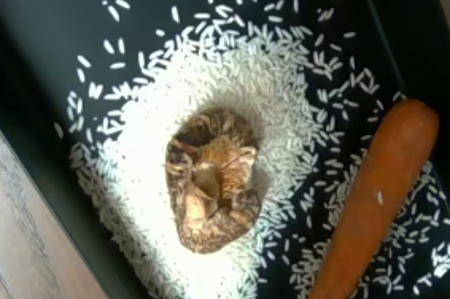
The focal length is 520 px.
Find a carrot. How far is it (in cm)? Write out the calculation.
Position in the image: (399, 153)
Edges: (344, 211), (386, 234)
Size in the image = √((386 − 344)² + (234 − 211)²) = 48 px
True size ≈ 2.4 cm
Depth = focal length × true size / size in the image = 520 × 2.4 / 48 = 26.0 cm
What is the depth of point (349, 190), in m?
0.275
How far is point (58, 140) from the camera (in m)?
0.226
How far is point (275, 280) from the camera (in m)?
0.271
